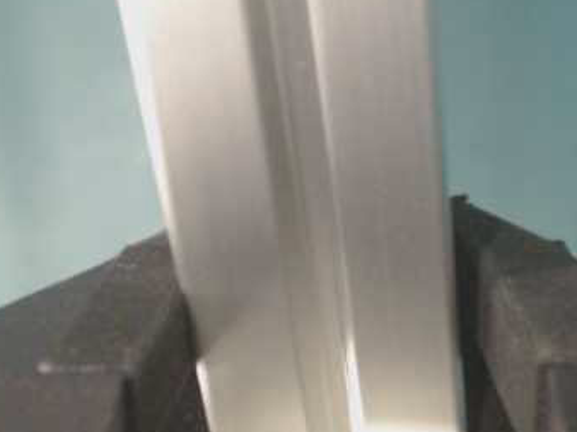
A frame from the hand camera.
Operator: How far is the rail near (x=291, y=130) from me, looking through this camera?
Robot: 11.9cm
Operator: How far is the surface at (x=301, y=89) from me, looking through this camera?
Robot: 11.7cm
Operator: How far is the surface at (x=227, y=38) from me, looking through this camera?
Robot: 11.2cm
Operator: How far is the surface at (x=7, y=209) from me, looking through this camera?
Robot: 40.8cm
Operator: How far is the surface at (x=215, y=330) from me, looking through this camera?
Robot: 12.5cm
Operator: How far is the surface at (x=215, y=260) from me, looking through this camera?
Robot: 12.2cm
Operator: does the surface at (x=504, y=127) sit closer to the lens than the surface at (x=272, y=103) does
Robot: nope
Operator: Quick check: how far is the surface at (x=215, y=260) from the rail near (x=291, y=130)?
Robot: 1.6cm
